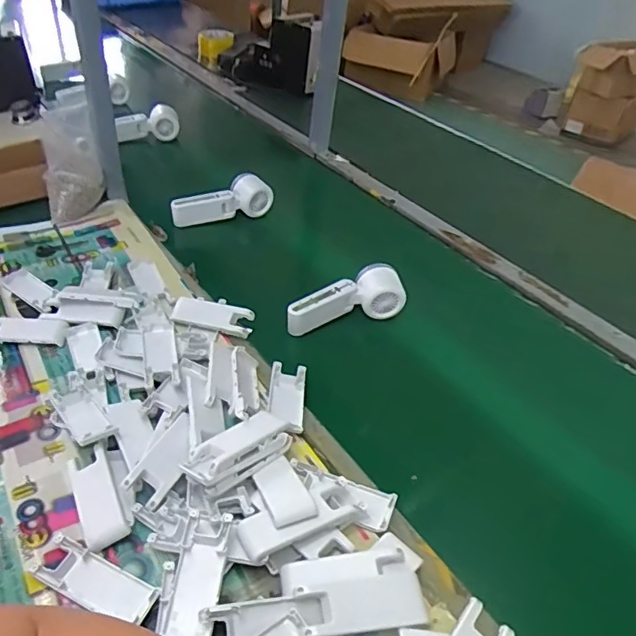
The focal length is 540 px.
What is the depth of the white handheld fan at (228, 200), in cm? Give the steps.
Edge pixels: (170, 206), (273, 192)
Real size ≈ 17.5 cm
Size in the image = √((273 − 170)² + (206 − 192)²) = 104 px
Distance from the camera = focal length × real size ÷ size in the image = 540 × 17.5 ÷ 104 = 90.9 cm
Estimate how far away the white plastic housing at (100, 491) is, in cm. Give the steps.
Edge pixels: (95, 445), (119, 541)
Real size ≈ 9.1 cm
Size in the image = √((119 − 95)² + (541 − 445)²) = 99 px
Distance from the camera = focal length × real size ÷ size in the image = 540 × 9.1 ÷ 99 = 49.6 cm
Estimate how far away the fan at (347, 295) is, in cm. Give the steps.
Edge pixels: (286, 312), (405, 289)
Real size ≈ 15.8 cm
Size in the image = √((405 − 286)² + (312 − 289)²) = 121 px
Distance from the camera = focal length × real size ÷ size in the image = 540 × 15.8 ÷ 121 = 70.5 cm
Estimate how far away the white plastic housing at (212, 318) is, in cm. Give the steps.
Edge pixels: (171, 312), (252, 330)
Real size ≈ 10.6 cm
Size in the image = √((252 − 171)² + (330 − 312)²) = 83 px
Distance from the camera = focal length × real size ÷ size in the image = 540 × 10.6 ÷ 83 = 69.0 cm
